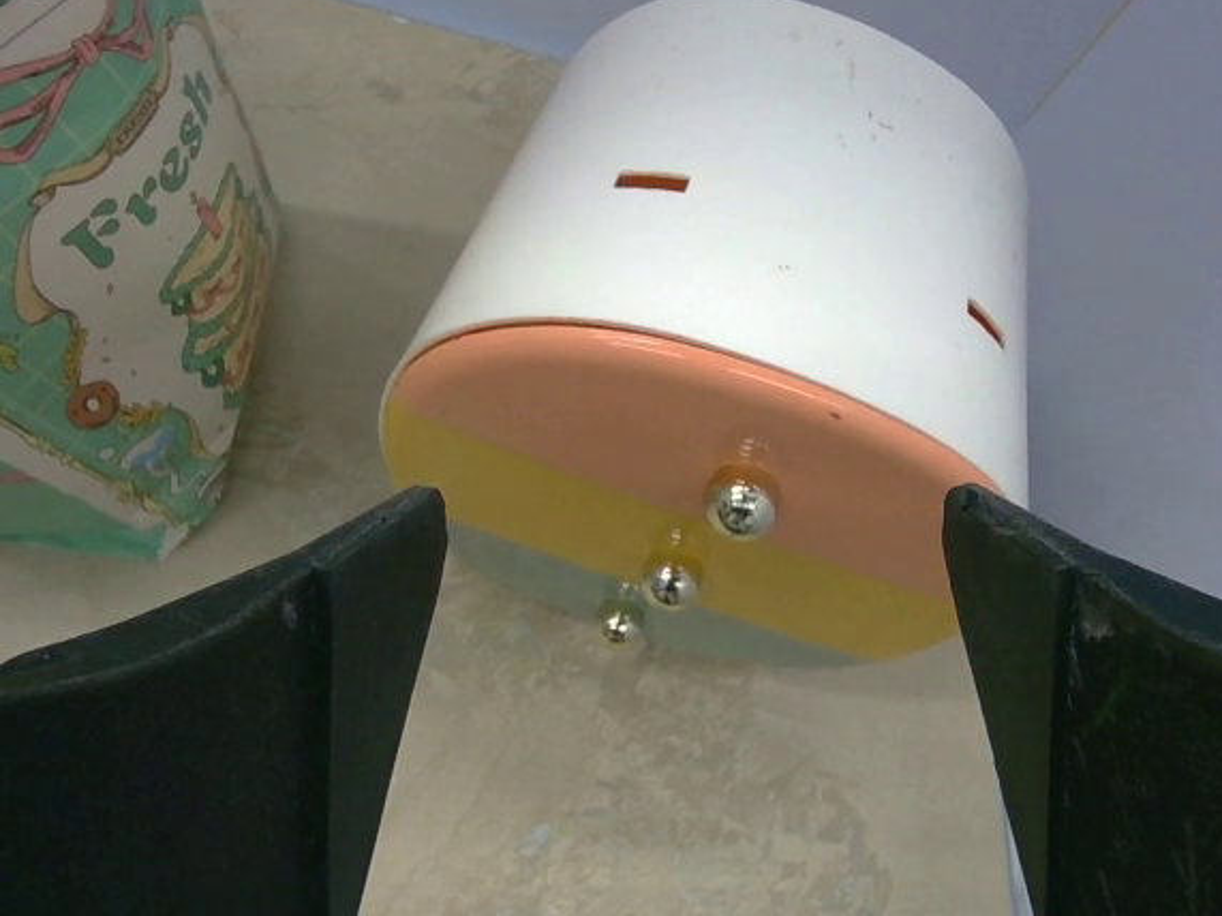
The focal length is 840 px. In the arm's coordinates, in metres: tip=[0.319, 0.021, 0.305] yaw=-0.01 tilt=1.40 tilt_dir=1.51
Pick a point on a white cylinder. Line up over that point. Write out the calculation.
White cylinder: at (792, 210)
Where the gripper would land: (521, 732)
Offset right in the image ~ 0.041 m
Offset up in the image ~ 0.110 m
Image right, in the arm's axes = (cos(yaw), sin(yaw)) = (cos(-0.01), sin(-0.01)) = (1.000, -0.010)
Image up, in the arm's axes = (-sin(yaw), cos(yaw)) = (0.010, 1.000)
Move = offset right * image right + offset up * image up = 0.041 * (1.000, -0.010) + 0.110 * (0.010, 1.000) = (0.042, 0.110) m
Target = tip + move = (0.319, 0.021) + (0.042, 0.110) = (0.361, 0.131) m
Distance to move = sqrt(0.042**2 + 0.110**2) = 0.118 m
Lined up already (within 0.02 m)? 0.118 >= 0.02, so no
